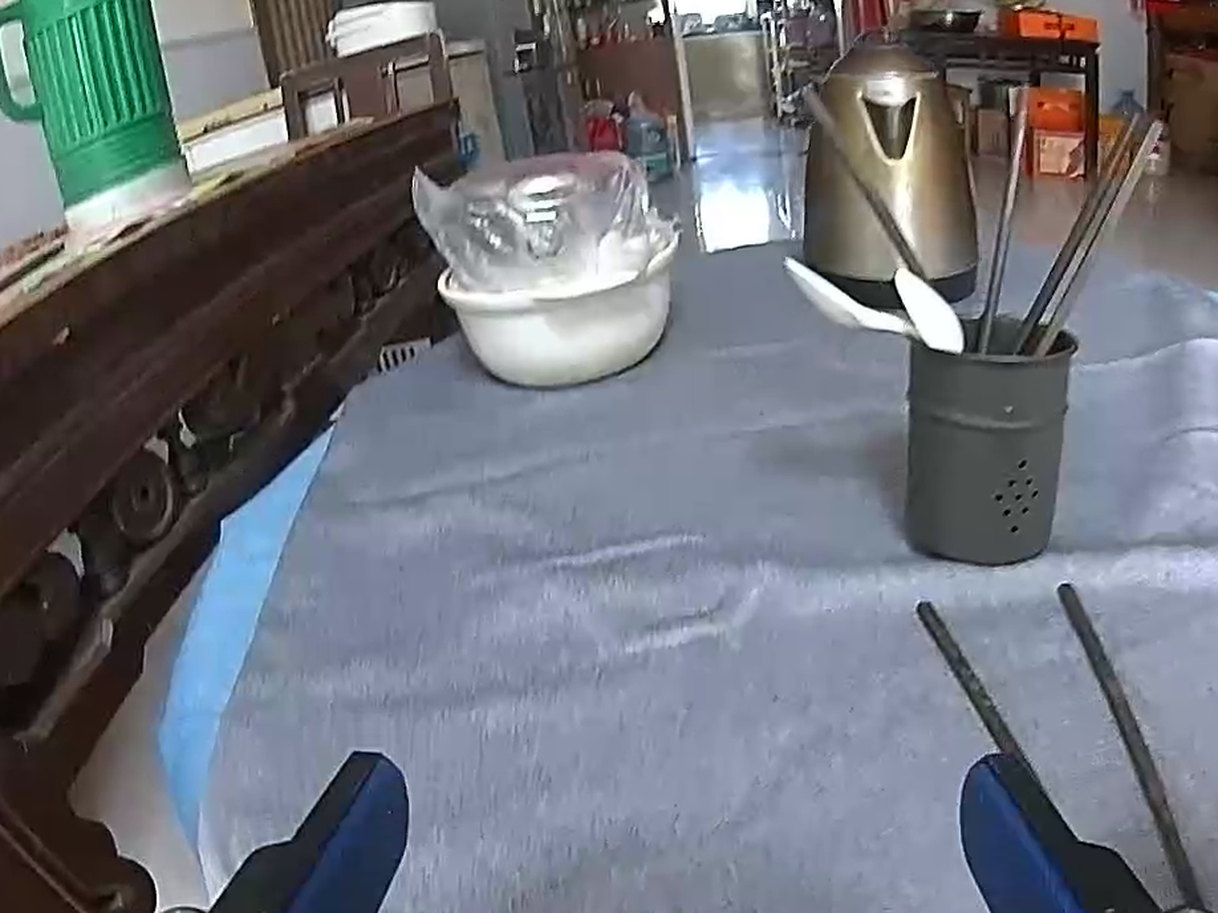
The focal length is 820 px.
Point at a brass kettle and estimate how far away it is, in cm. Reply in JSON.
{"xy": [889, 105], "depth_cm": 55.4}
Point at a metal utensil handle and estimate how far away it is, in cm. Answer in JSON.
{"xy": [823, 122], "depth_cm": 59.8}
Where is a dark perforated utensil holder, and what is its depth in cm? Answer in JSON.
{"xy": [985, 417], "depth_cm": 33.0}
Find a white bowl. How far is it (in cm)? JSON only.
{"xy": [587, 332], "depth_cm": 55.2}
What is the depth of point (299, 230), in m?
0.586
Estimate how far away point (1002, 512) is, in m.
0.347
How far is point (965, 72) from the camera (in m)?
3.635
